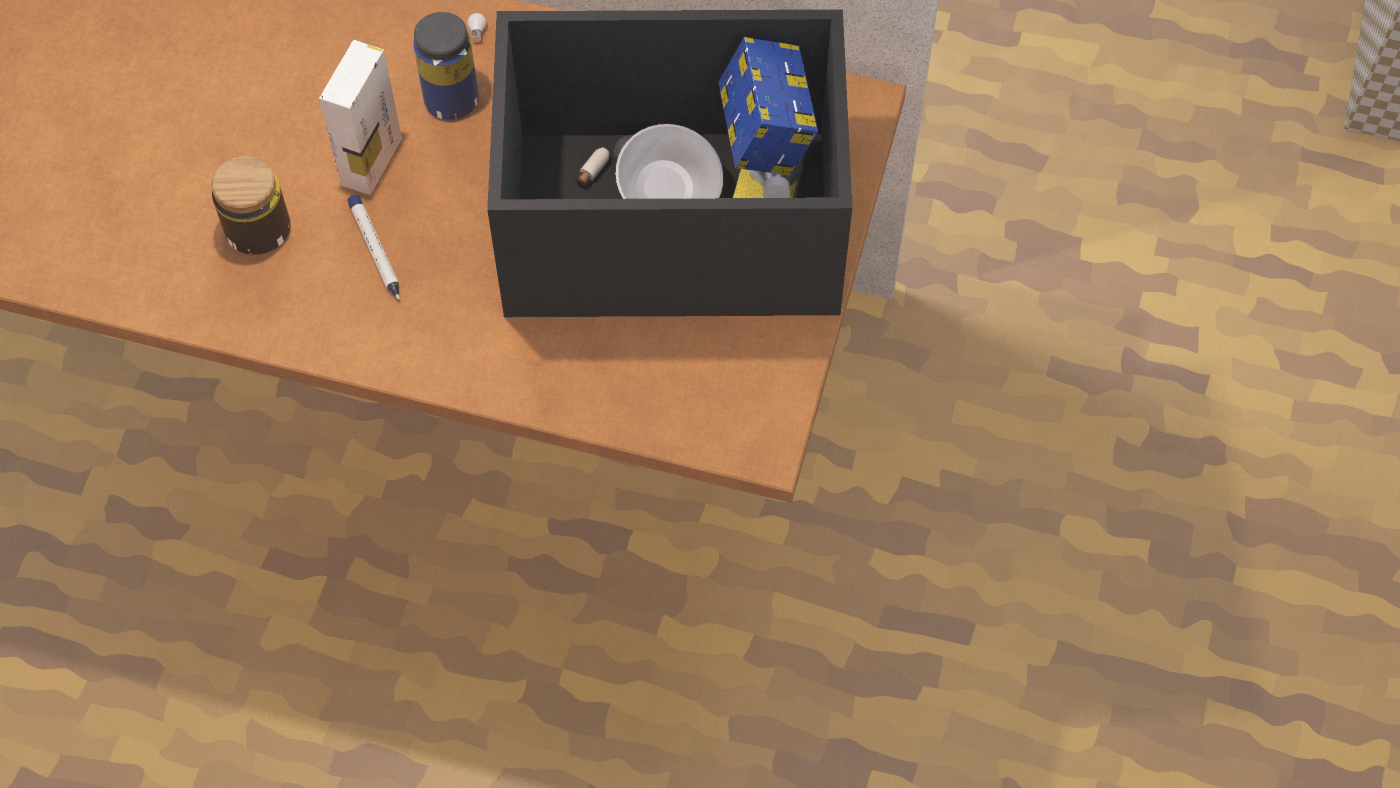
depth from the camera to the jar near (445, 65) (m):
2.50
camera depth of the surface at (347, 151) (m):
2.48
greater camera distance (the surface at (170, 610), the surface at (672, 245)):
surface at (170, 610)
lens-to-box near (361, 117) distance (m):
2.44
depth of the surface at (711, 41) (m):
2.43
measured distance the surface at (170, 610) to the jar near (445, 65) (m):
0.97
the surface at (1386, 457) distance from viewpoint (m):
3.15
